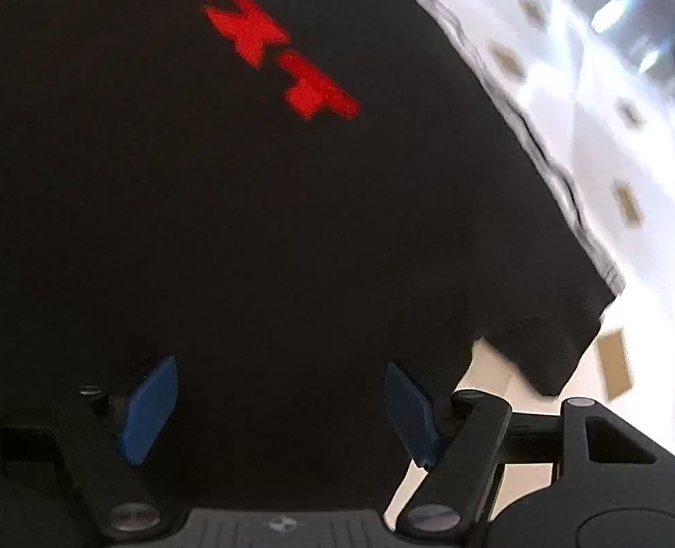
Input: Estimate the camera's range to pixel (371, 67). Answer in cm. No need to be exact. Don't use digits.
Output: twenty-five centimetres
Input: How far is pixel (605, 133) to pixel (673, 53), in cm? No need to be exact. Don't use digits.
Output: two hundred fifty-eight centimetres
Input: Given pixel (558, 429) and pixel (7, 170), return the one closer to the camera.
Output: pixel (558, 429)
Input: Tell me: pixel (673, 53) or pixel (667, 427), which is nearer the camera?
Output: pixel (667, 427)
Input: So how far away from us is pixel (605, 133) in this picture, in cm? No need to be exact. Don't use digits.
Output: forty-six centimetres
